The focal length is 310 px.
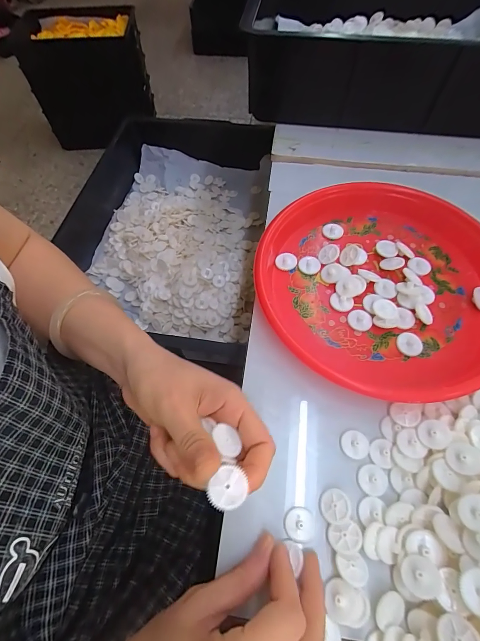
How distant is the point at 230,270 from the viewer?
53.1 centimetres

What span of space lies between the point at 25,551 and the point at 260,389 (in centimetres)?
18.6

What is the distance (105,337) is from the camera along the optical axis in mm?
255

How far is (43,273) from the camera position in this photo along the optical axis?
29.6 cm

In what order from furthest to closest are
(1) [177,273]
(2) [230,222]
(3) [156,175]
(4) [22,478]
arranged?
(3) [156,175] → (2) [230,222] → (1) [177,273] → (4) [22,478]

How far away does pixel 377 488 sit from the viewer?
23.3 cm

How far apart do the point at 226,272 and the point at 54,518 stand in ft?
1.276

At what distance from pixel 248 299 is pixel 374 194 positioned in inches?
9.50

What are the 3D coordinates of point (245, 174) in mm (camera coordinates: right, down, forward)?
(11, -320, 690)

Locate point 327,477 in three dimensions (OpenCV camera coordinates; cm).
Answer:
(6.6, 11.9, 23.8)

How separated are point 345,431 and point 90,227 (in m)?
0.611

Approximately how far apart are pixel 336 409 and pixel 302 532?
0.091 m

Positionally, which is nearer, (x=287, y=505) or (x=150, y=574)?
(x=287, y=505)

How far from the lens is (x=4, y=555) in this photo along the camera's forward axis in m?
0.176

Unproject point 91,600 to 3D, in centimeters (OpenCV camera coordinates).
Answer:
(-12.7, 23.9, 26.9)

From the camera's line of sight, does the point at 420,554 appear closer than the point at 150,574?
Yes

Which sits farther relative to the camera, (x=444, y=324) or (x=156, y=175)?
(x=156, y=175)

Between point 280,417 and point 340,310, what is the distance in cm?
11.7

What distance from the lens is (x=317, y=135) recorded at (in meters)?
0.447

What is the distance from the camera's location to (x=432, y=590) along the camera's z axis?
0.617ft

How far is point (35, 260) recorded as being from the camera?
0.305 m

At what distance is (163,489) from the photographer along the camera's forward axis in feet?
1.026

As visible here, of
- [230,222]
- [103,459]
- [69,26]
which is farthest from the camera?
[69,26]
